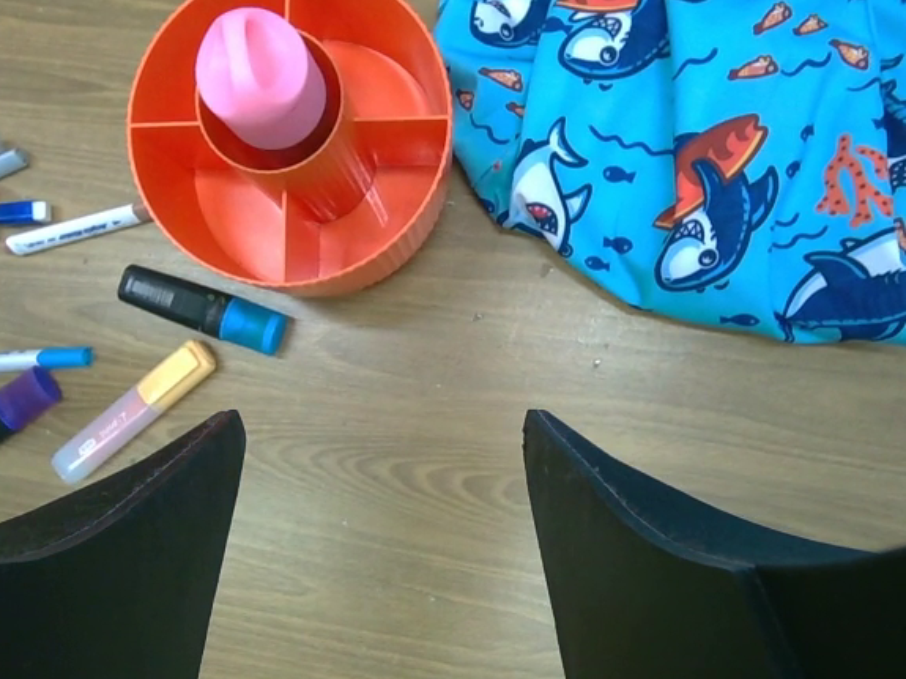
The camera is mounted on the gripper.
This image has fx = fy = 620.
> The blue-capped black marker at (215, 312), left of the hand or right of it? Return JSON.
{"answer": "left"}
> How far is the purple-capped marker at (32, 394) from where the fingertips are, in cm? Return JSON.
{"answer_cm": 31.3}
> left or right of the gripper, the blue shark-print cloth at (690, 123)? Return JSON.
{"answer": "right"}
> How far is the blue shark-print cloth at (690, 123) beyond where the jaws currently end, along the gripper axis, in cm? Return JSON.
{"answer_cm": 18.5}
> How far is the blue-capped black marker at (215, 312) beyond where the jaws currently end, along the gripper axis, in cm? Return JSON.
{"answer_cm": 16.4}
